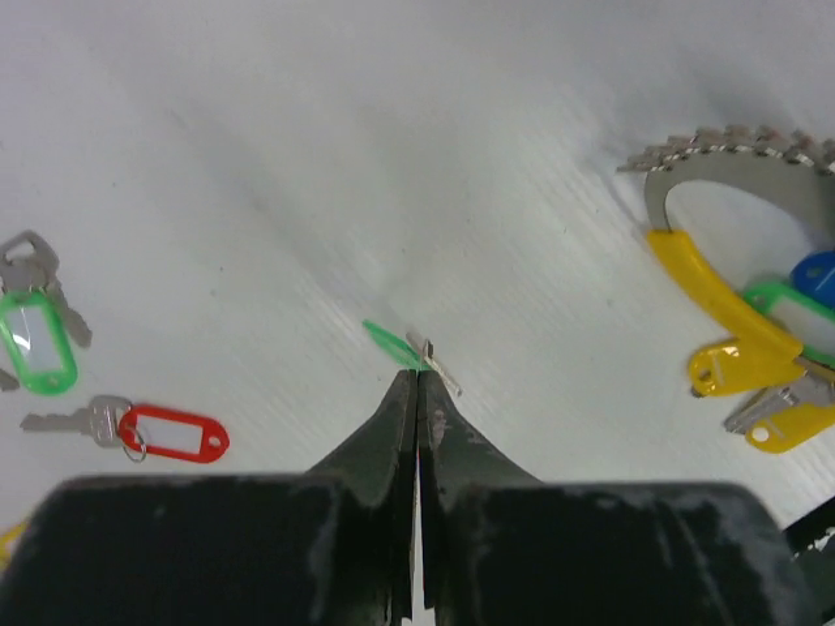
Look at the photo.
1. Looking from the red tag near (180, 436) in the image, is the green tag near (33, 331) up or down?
up
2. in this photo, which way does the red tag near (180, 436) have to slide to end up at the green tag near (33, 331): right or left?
left
